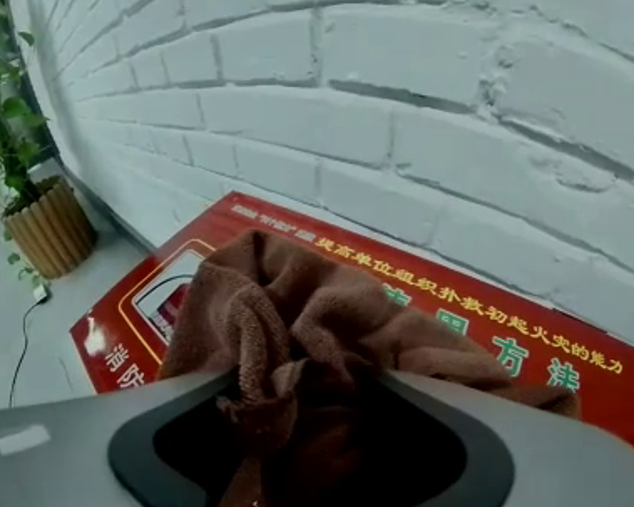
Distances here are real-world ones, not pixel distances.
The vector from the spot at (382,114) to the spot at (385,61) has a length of 4 centimeters.
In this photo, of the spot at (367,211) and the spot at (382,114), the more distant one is the spot at (367,211).
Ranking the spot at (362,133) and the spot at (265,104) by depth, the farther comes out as the spot at (265,104).
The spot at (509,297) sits 13 centimeters from the camera.
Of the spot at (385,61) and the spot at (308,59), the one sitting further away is the spot at (308,59).
